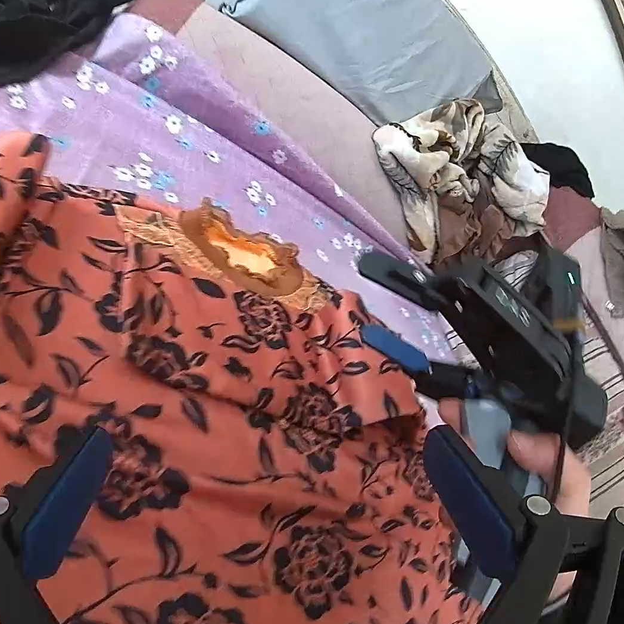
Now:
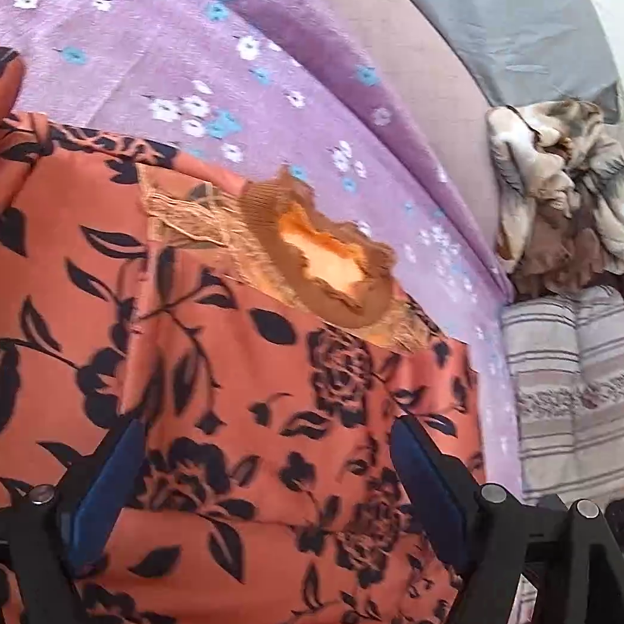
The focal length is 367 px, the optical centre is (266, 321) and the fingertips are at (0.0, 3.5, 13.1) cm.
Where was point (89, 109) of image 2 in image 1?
[77, 174]
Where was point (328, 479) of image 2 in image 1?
[262, 378]
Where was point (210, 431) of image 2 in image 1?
[174, 336]
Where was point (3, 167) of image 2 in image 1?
[40, 203]
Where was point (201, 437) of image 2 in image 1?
[168, 338]
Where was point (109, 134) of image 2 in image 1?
[94, 188]
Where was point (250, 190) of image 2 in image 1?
[184, 215]
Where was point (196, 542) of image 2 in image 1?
[173, 404]
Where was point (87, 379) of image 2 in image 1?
[100, 307]
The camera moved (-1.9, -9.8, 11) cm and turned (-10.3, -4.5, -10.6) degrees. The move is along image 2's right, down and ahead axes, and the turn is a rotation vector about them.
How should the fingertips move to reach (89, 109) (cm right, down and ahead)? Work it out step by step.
Same point in image 1: (77, 174)
Lens distortion: too large to triangulate
Depth ~ 18.2 cm
Right of the camera ~ -11.1 cm
Down from the camera ~ -13.4 cm
From the fingertips = (right, down, depth) - fingertips = (-11.1, -13.4, 18.2) - (0.0, 3.5, 13.1) = (-11.1, -16.9, 5.1) cm
Between the fingers? no
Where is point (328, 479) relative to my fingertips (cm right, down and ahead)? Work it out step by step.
Same point in image 1: (262, 378)
Lens distortion: large, but it has little effect on this depth
Without the rotation = (262, 378) rotated by (10.3, 4.5, 10.6) degrees = (286, 313)
Disparity in y = 313 - 479 = -166 px
Pixels from centre = 313 - 321 = -8 px
Depth = (focal length * move down - pixels from centre * move ahead) / disparity = (367 * (-9.8) - (-8) * 11) / (-166) = (-3596.6 - (-88)) / (-166) = -3508.6 / (-166) = 21.1 cm
Right of the camera ~ 3.9 cm
Down from the camera ~ 9.8 cm
From the fingertips = (right, down, depth) - fingertips = (3.9, 9.8, 21.1) - (0.0, 3.5, 13.1) = (3.9, 6.3, 8.0) cm
Between the fingers? no
